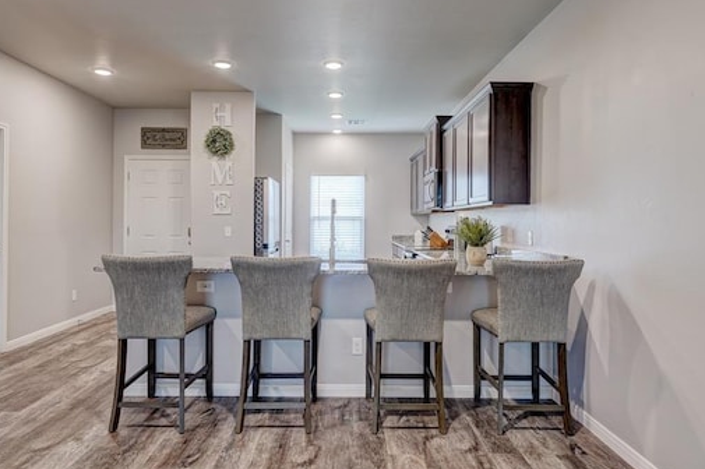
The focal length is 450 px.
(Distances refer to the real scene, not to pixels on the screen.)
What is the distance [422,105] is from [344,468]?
4.49m

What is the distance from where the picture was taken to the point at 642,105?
2.19 meters

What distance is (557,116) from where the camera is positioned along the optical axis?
3.00m

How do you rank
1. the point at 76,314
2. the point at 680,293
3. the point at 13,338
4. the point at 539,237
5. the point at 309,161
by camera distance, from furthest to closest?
the point at 309,161 > the point at 76,314 > the point at 13,338 > the point at 539,237 > the point at 680,293

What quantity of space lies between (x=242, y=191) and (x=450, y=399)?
3226 mm

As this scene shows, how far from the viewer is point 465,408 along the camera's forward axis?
9.75 ft

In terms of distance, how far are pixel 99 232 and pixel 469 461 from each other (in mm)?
5124

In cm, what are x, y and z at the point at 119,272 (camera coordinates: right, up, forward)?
(-130, -21, 246)

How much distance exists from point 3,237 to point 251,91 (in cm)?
280

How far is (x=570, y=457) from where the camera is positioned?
238cm

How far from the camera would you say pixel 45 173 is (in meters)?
4.54

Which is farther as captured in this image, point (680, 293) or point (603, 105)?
point (603, 105)

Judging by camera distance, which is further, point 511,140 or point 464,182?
point 464,182

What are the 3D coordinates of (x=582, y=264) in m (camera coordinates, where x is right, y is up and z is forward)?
(1.26, -0.16, 2.48)

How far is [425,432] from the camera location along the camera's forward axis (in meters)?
2.62

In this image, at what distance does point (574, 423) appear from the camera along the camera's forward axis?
276cm

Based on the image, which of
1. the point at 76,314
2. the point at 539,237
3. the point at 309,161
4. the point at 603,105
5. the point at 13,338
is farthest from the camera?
the point at 309,161

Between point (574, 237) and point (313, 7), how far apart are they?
7.48 ft

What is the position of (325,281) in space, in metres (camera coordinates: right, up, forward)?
(-0.19, -0.32, 3.12)

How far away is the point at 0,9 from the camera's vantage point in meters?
3.04

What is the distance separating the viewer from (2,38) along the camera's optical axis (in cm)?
355

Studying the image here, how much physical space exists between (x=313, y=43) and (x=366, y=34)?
1.54ft

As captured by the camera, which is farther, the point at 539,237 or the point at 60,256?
the point at 60,256
